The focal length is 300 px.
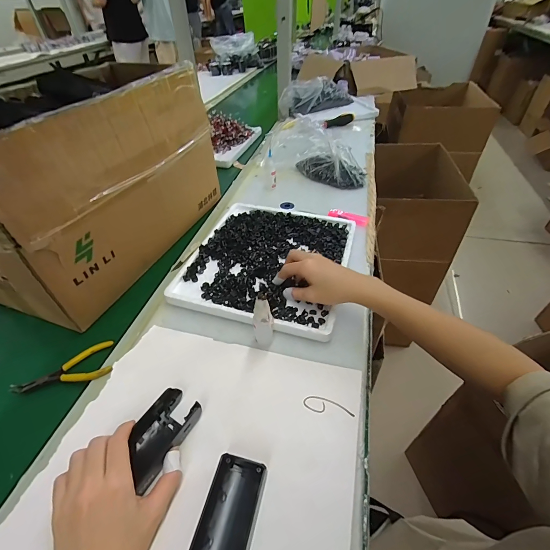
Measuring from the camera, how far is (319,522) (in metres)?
0.268

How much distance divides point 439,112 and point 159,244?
1.523m

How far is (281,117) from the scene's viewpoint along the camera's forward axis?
1075 mm

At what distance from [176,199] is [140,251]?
11.6 cm

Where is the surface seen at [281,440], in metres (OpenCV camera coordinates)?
(0.007, 0.173, 0.315)

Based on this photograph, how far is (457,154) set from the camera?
143.7cm

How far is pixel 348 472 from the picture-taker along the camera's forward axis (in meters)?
0.297

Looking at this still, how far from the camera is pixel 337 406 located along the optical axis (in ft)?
1.104

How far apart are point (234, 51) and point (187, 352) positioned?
186.6 centimetres

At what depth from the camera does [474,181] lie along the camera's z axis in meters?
2.333

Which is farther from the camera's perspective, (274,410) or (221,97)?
(221,97)

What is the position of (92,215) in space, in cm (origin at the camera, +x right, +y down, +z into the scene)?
(-23.7, -7.7, 38.8)

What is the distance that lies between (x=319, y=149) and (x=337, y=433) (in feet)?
2.008

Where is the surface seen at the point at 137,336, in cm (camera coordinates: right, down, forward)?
(-19.0, 8.5, 41.6)

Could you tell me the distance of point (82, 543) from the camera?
22.7cm

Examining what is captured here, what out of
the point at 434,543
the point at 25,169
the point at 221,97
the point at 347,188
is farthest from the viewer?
the point at 221,97

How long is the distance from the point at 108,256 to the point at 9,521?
298 millimetres

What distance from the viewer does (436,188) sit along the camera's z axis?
1095mm

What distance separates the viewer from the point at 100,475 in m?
0.252

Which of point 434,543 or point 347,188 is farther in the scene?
point 347,188

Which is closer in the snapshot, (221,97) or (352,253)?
(352,253)

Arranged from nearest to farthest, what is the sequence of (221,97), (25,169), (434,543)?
(25,169) < (434,543) < (221,97)

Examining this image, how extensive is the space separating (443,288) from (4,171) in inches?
59.22
